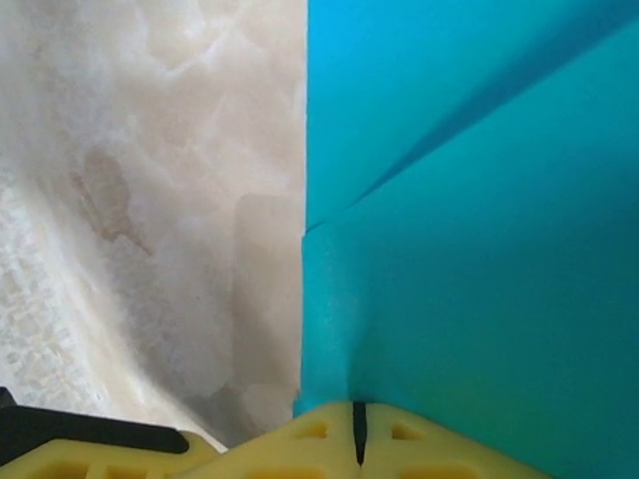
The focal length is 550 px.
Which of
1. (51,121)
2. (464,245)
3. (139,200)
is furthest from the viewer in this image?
(51,121)

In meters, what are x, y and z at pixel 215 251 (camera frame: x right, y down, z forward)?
(-0.021, 0.002, 0.115)

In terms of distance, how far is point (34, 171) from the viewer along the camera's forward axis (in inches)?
7.50

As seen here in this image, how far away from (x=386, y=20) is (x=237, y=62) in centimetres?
3.2

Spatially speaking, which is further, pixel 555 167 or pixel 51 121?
pixel 51 121

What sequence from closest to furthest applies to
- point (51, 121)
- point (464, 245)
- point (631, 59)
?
point (631, 59), point (464, 245), point (51, 121)

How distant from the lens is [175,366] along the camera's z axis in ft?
0.520

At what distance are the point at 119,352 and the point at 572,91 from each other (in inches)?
7.12

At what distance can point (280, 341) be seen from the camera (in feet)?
0.356

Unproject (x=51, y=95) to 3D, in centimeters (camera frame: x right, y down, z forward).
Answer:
(-7.2, -3.9, 15.2)

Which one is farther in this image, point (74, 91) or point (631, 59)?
point (74, 91)

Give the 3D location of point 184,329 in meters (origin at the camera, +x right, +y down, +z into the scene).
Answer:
(-0.034, 0.023, 0.144)

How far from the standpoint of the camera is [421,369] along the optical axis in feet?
0.254

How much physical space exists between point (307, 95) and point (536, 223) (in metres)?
0.036

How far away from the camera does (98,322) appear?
0.201 m

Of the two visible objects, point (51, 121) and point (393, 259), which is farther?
point (51, 121)

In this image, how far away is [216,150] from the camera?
10.0 centimetres

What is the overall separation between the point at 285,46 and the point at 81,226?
0.122 metres

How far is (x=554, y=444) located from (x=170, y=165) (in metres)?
0.087

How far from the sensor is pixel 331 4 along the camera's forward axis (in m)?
0.066

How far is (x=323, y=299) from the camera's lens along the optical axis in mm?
88

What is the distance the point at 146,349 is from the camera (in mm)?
172

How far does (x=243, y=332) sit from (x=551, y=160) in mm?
82
